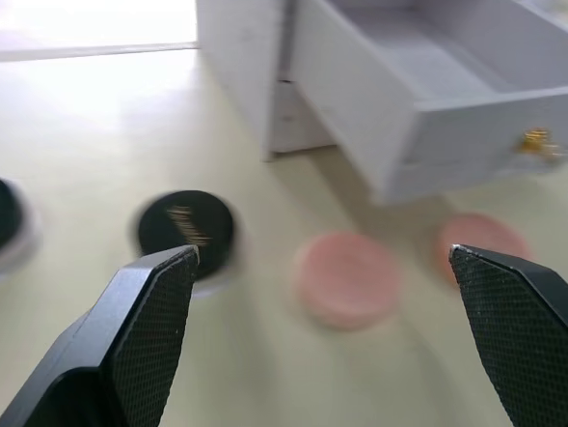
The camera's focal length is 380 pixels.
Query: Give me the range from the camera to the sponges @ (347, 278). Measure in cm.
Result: Roughly 20.2 centimeters
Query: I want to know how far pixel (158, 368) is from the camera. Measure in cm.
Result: Roughly 7.2 centimeters
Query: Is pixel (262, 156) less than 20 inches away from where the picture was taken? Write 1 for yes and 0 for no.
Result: 1
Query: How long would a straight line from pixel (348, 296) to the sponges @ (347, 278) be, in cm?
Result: Roughly 1.1 centimeters
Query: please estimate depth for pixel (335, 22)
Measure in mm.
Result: Roughly 167 millimeters
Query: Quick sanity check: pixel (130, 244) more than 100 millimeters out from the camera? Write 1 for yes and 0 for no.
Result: 1
